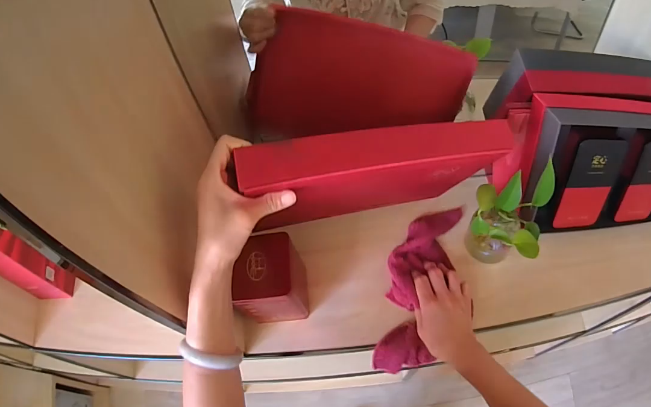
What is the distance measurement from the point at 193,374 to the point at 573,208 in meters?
0.59

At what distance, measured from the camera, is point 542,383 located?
1.25m

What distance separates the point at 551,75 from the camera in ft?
1.52

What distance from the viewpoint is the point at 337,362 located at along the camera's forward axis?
117.5cm

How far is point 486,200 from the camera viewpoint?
0.43m

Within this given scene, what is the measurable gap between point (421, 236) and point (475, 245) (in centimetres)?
9.5

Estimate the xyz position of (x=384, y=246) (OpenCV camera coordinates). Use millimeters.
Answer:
(97, 72, 608)

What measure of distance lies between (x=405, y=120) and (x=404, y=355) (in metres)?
0.37

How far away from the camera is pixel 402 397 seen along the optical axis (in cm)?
122.9

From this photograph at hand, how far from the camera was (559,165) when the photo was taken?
474mm

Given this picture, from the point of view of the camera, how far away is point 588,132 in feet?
1.41

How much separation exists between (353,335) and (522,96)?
441 mm

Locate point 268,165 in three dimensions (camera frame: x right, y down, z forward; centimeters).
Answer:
(-5.4, -3.6, 34.7)

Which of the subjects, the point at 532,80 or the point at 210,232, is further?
the point at 532,80

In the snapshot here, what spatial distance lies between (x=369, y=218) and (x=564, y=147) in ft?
1.12

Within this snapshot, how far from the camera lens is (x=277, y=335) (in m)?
0.54

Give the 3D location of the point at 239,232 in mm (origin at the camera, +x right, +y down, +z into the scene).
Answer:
(-82, 26, 343)

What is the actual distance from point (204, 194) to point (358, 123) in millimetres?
344

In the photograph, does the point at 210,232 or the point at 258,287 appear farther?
the point at 258,287

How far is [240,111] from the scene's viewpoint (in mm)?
652
